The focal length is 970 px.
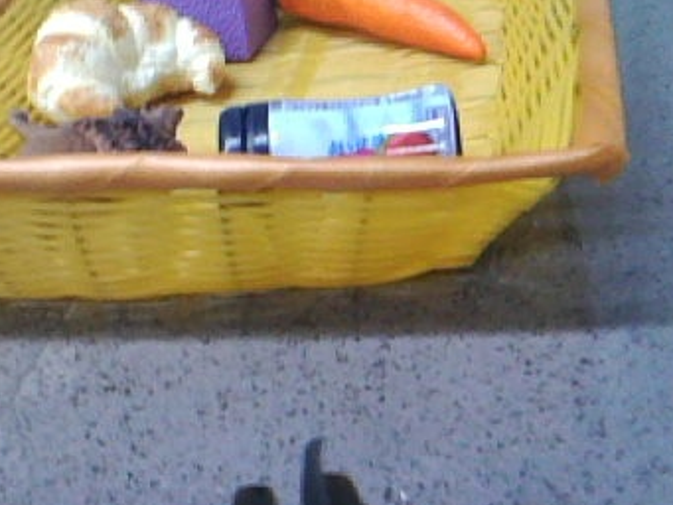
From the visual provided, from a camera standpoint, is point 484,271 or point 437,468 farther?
point 484,271

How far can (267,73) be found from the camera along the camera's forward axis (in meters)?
0.524

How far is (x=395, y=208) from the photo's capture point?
0.901 ft

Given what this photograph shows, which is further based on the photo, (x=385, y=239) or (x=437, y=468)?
(x=385, y=239)

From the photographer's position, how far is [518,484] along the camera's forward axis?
234 mm

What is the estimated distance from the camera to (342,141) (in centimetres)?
31.8

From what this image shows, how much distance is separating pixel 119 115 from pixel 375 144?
122mm

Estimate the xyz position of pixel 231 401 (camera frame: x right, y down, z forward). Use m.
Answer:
(-0.030, 0.042, 0.273)

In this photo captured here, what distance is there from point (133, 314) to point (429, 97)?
0.122 m

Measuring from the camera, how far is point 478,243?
0.304 m

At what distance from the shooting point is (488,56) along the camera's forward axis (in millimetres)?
503

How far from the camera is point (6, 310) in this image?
33.5cm

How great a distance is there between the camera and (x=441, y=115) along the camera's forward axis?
0.320m

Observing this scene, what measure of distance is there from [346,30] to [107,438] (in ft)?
1.150

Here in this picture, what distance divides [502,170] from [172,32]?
28.1 centimetres

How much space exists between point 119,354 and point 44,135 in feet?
0.382

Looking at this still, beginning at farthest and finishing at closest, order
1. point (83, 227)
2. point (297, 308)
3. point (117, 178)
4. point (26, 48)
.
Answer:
point (26, 48)
point (297, 308)
point (83, 227)
point (117, 178)

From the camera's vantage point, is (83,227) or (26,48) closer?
(83,227)

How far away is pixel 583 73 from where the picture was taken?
309 millimetres

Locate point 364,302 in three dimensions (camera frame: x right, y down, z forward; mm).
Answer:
(9, 16, 317)

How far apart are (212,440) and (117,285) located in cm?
7.7

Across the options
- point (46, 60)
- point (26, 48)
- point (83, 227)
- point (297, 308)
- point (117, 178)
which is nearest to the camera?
point (117, 178)

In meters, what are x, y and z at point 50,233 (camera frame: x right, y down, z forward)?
(-0.087, -0.006, 0.292)
